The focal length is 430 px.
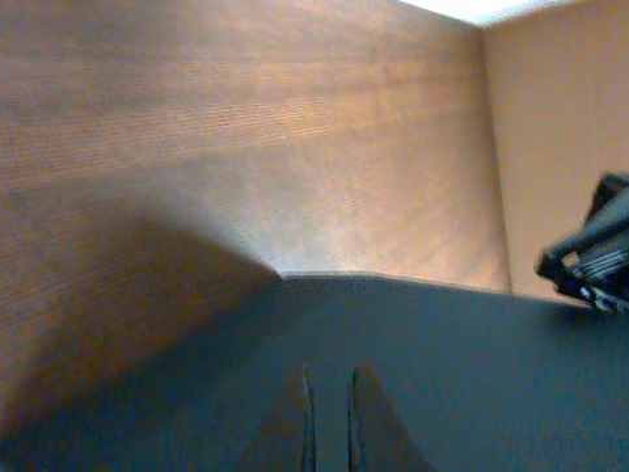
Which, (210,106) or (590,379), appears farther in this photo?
(210,106)

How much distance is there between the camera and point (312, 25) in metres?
0.378

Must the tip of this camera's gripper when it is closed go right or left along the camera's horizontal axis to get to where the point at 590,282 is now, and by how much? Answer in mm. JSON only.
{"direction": "right", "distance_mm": 129}

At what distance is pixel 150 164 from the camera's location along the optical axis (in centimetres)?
25.3

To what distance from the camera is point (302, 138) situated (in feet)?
1.179

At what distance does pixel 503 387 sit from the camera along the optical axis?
0.170 meters

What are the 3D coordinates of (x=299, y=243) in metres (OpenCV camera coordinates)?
(-0.012, 0.006, 0.350)

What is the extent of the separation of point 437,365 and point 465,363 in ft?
0.043

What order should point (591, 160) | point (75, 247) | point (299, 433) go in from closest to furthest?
point (299, 433), point (75, 247), point (591, 160)

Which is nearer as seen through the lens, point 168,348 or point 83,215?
point 83,215

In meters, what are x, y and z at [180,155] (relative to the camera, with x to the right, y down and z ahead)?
(-0.082, -0.050, 0.268)

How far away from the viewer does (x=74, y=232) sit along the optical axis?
21.9cm

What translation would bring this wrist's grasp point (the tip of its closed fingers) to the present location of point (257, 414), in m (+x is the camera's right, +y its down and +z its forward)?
(-0.031, 0.044, 0.093)

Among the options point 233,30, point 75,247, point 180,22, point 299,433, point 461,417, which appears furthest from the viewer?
point 233,30

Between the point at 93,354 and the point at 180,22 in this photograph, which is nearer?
the point at 93,354

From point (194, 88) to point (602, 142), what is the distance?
720 mm

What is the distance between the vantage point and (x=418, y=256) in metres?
0.524

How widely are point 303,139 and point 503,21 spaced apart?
620 millimetres

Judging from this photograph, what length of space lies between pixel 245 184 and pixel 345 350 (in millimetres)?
145

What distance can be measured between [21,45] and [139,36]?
0.063 metres

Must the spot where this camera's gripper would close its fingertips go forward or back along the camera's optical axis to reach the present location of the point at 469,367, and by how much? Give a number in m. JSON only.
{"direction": "forward", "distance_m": 0.091}

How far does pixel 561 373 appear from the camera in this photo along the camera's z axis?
16.9 cm

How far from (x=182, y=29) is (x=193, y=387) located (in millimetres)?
216

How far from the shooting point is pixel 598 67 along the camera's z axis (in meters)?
0.680

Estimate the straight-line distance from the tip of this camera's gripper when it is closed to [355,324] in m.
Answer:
0.153

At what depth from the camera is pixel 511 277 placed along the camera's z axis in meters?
0.870

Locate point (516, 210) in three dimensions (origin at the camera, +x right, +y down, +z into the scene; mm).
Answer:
(408, -51, 827)
